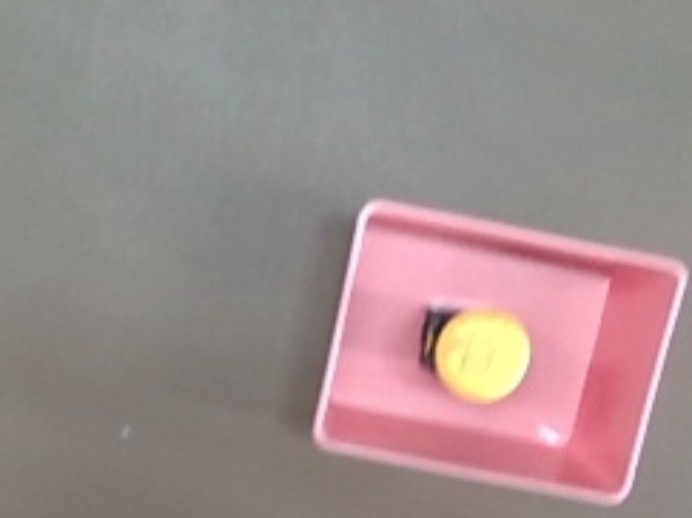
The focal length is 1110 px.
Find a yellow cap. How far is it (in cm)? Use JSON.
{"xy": [479, 345], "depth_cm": 46.2}
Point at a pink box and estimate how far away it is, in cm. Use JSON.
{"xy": [593, 303], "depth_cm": 54.1}
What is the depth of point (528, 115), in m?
0.525
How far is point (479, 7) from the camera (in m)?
0.516
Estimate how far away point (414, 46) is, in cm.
51.9
